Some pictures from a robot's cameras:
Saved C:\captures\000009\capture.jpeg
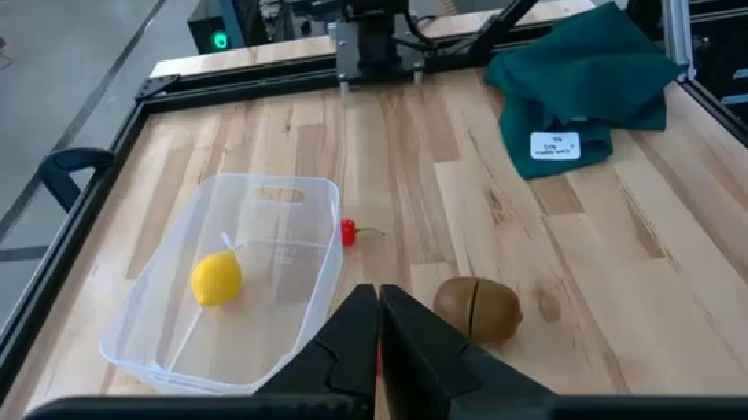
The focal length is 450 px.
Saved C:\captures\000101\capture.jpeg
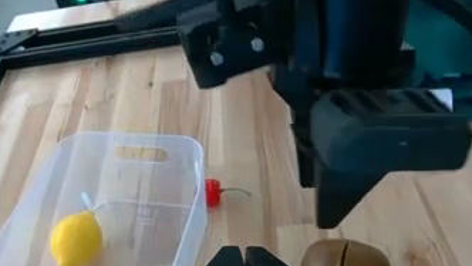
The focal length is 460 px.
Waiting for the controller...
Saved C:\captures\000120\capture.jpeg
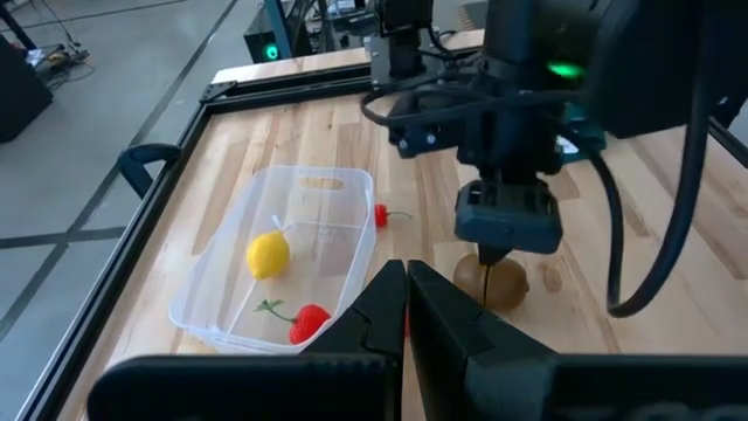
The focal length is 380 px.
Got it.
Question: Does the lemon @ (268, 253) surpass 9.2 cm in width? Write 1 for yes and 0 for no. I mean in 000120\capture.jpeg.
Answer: 0

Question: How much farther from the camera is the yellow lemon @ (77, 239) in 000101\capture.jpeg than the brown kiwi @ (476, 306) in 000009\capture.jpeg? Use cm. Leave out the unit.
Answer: 7.9

